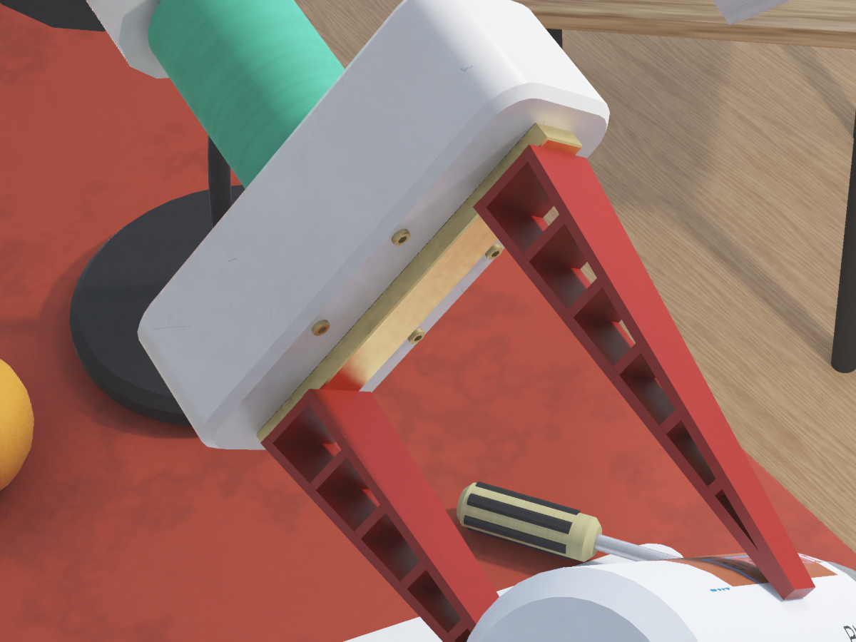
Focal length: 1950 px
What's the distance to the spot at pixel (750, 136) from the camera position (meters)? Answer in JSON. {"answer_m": 2.369}
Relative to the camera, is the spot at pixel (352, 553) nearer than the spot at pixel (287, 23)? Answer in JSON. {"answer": false}
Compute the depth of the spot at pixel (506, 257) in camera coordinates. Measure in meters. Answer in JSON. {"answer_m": 0.958}
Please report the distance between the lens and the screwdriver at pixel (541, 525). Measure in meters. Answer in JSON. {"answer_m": 0.815}
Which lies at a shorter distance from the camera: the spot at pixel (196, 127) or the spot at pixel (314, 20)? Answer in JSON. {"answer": "spot at pixel (196, 127)"}
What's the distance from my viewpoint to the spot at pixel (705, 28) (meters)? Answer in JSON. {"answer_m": 1.797}
